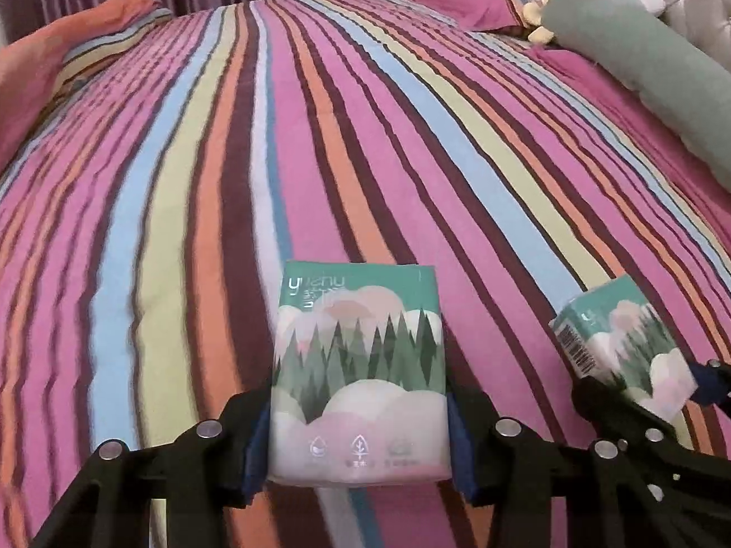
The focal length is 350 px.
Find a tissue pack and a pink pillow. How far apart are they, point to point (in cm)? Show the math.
Tissue pack: pixel (358, 372), depth: about 9.0 cm
Pink pillow: pixel (458, 3), depth: about 63.0 cm
Gap in the image plane: about 77.5 cm
Depth gap = 63.0 - 9.0 = 54.0 cm
Straight-line distance = sqrt(gap in the image plane^2 + depth gap^2) = sqrt(77.5^2 + 54.0^2) = 94.5 cm
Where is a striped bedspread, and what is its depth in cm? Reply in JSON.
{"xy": [302, 142], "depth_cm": 26.6}
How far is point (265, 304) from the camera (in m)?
0.18
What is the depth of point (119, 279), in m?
0.18
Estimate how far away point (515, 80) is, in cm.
39.9
